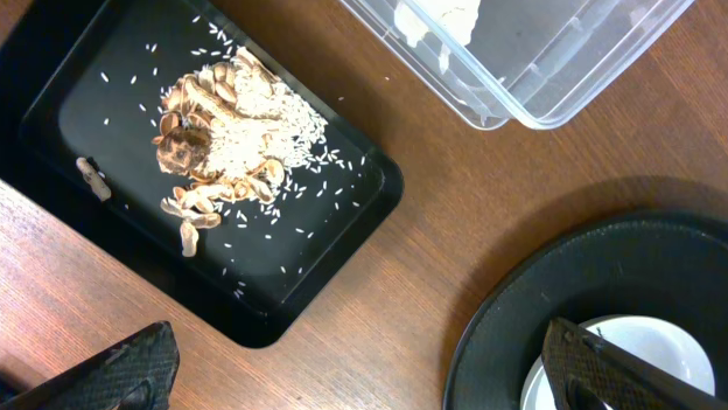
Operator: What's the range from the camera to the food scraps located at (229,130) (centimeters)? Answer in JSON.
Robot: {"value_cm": 29.5}
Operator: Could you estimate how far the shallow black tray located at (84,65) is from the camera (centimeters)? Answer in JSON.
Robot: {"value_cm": 28.7}
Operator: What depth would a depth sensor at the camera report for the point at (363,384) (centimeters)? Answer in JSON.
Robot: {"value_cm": 35.8}
